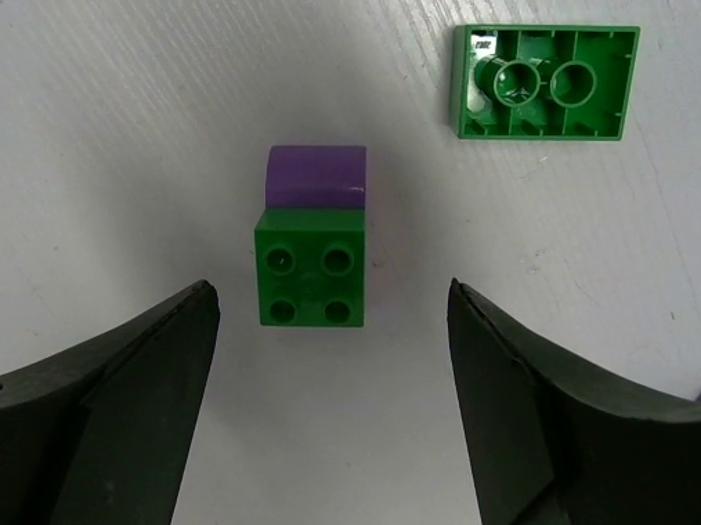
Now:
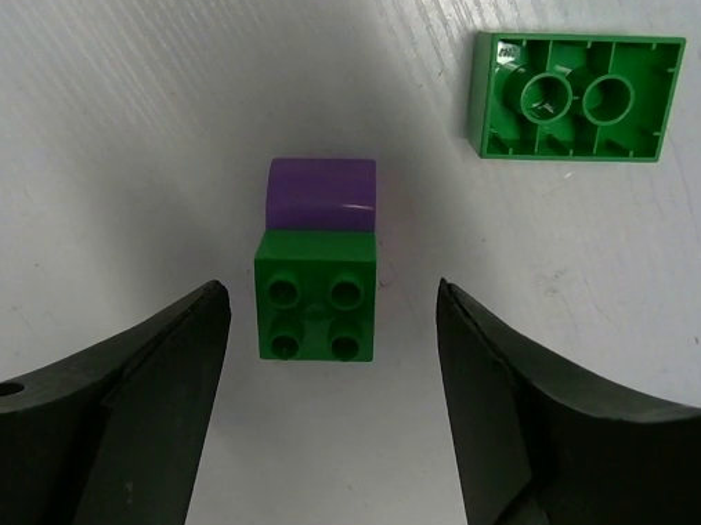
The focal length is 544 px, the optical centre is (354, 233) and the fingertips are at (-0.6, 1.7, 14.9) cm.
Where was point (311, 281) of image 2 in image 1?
[305, 250]
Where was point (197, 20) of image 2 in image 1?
[202, 20]
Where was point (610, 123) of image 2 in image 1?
[576, 105]
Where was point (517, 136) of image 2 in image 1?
[494, 121]
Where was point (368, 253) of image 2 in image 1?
[357, 225]
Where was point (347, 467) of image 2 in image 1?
[345, 439]
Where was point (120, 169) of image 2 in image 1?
[133, 157]
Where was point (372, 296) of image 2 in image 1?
[361, 264]
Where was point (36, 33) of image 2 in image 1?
[59, 35]
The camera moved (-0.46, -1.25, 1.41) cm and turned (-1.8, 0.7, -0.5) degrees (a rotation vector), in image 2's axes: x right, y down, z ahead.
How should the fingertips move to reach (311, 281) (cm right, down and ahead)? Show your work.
Match in image 1: (305, 250)
Lens distortion: small
With the camera's turn undone = (305, 250) rotated by (1.8, -0.7, 0.5) degrees = (298, 232)
Disparity in y = 232 - 281 = -49 px
Pixels from centre = 232 - 233 = -1 px
Depth = (focal length * move down - pixels from centre * move ahead) / disparity = (544 * (-1.25) - (-1) * 1.41) / (-49) = (-680 - (-1.41)) / (-49) = -678.59 / (-49) = 13.8 cm
Right of the camera = (x - centre x) * depth / focal length = (311 - 354) * 13.8 / 544 = -1.1 cm
Down from the camera = (y - centre y) * depth / focal length = (281 - 233) * 13.8 / 544 = 1.2 cm
Offset = (right, down, depth) - fingertips = (-1.1, 1.2, 13.8) - (-0.6, 1.7, 14.9) = (-0.5, -0.5, -1.1) cm
Between the fingers? maybe
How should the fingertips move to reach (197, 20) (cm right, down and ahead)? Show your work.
Match in image 1: (202, 20)
Lens distortion: small
With the camera's turn undone = (202, 20) rotated by (1.8, -0.7, 0.5) degrees = (195, -2)
Disparity in y = -2 - 20 = -22 px
Pixels from centre = -2 - 233 = -235 px
Depth = (focal length * move down - pixels from centre * move ahead) / disparity = (544 * (-1.25) - (-235) * 1.41) / (-22) = (-680 - (-331.35)) / (-22) = -348.65 / (-22) = 15.8 cm
Right of the camera = (x - centre x) * depth / focal length = (197 - 354) * 15.8 / 544 = -4.6 cm
Down from the camera = (y - centre y) * depth / focal length = (20 - 233) * 15.8 / 544 = -6.2 cm
Offset = (right, down, depth) - fingertips = (-4.6, -6.2, 15.8) - (-0.6, 1.7, 14.9) = (-4.0, -7.9, 0.9) cm
Between the fingers? no
